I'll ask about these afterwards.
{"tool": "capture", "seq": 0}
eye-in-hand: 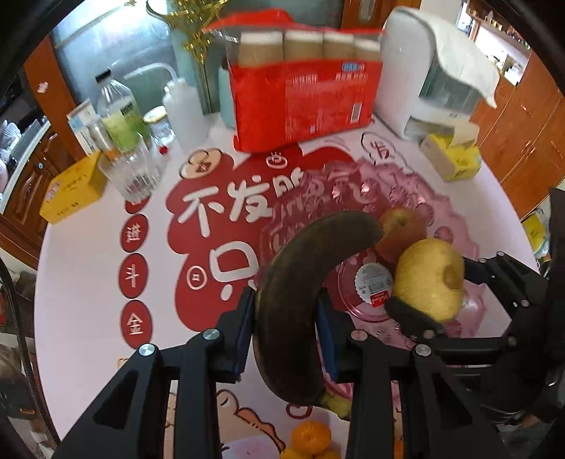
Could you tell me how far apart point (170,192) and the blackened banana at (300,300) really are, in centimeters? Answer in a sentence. Going straight from point (170,192) to the blackened banana at (300,300) covers 28.9 centimeters.
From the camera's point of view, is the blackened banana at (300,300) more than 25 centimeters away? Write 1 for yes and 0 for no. 0
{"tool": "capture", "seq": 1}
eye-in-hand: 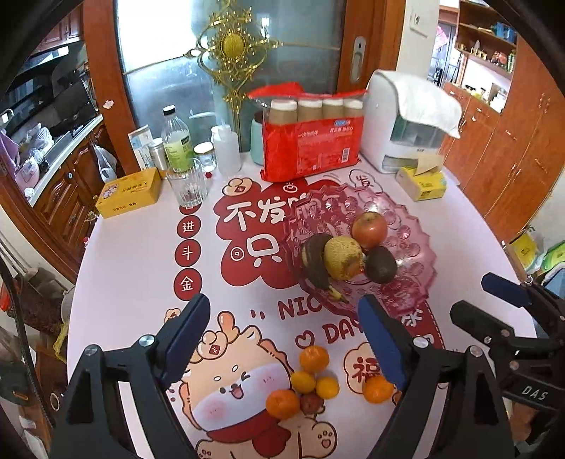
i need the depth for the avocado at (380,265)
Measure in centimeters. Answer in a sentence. The z-distance from the camera to the avocado at (380,265) is 32.3 centimeters.
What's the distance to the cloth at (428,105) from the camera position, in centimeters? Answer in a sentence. From the viewpoint of this photo, the cloth at (428,105) is 37.7 centimeters away.
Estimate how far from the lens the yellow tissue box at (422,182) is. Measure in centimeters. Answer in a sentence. The yellow tissue box at (422,182) lies at roughly 47.5 centimeters from the camera.
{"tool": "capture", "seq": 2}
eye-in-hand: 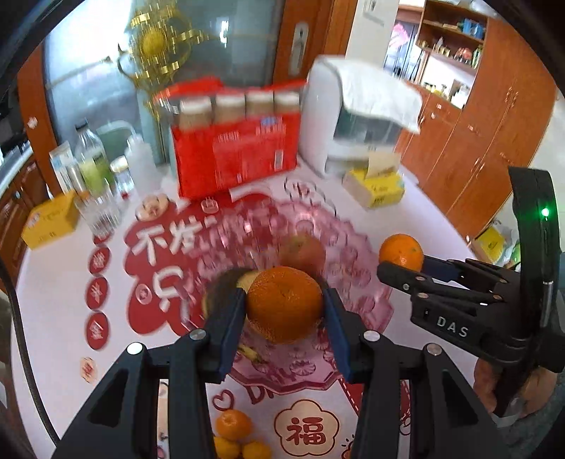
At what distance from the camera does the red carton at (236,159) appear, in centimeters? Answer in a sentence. Relative to the camera, the red carton at (236,159) sits at a depth of 39.5 centimeters.
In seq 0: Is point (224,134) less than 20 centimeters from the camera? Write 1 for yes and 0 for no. 0
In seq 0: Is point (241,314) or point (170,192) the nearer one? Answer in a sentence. Of the two, point (241,314) and point (170,192), the one nearest the camera is point (241,314).
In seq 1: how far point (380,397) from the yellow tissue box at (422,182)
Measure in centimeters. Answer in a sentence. The distance from point (380,397) to the yellow tissue box at (422,182) is 51.1 centimeters.
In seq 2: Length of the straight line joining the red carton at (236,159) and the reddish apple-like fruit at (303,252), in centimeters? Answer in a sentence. The reddish apple-like fruit at (303,252) lies at a distance from the red carton at (236,159) of about 23.3 centimeters.
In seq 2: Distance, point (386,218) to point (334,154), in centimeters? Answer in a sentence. The segment joining point (386,218) and point (334,154) has a length of 19.1 centimeters.
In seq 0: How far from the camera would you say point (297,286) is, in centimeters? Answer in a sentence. The camera is separated from point (297,286) by 10.2 centimeters.
